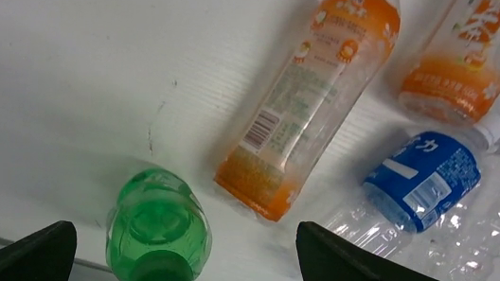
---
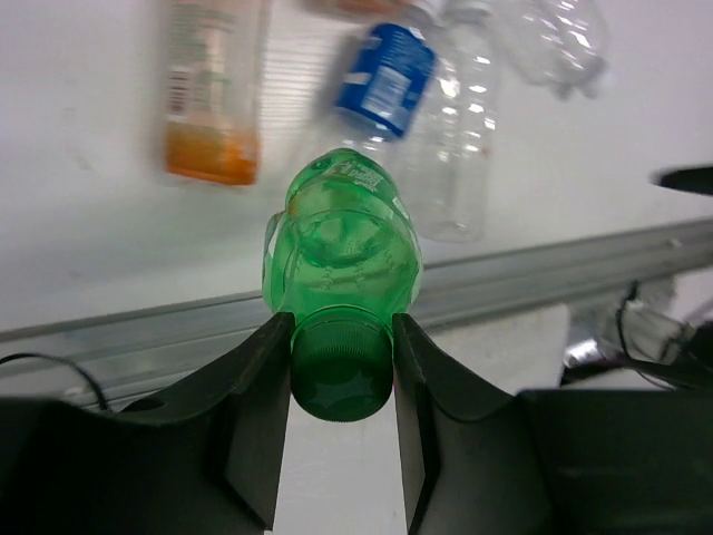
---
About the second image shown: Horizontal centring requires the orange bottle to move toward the right.
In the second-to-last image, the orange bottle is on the right.
